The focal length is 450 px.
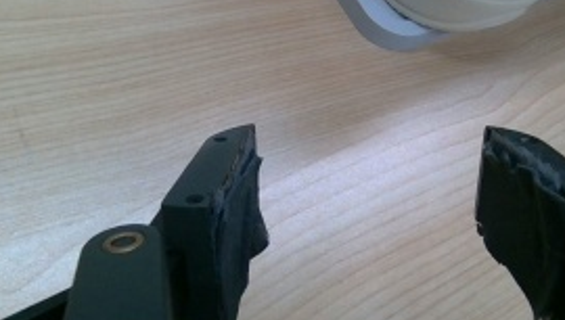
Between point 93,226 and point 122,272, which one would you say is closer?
point 122,272

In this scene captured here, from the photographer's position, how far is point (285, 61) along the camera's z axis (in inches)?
7.88

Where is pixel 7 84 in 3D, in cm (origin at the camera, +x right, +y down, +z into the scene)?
(-9.8, -2.7, 17.0)

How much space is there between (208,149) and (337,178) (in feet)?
0.315

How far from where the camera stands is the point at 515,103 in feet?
0.724

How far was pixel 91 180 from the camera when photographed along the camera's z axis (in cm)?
16.3

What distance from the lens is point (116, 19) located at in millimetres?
190

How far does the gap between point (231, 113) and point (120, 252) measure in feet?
0.389

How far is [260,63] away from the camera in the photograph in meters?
0.197

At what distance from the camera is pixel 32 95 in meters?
0.171

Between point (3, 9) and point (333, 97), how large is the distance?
0.134 meters

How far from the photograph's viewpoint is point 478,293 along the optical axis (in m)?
0.177

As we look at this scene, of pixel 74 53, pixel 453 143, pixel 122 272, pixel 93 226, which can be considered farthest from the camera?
pixel 453 143

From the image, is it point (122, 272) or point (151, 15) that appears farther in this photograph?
point (151, 15)

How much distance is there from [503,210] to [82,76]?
15.5 centimetres

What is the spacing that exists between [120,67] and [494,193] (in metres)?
0.146

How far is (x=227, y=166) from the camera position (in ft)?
0.289

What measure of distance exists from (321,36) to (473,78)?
8.1 cm

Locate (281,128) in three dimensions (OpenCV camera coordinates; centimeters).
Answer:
(0.0, -1.3, 18.7)

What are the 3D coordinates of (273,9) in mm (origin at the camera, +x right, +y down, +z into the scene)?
(-4, -70, 210)

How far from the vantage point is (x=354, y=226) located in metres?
0.177

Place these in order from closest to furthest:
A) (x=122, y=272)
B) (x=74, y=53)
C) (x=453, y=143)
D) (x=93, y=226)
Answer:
(x=122, y=272)
(x=93, y=226)
(x=74, y=53)
(x=453, y=143)
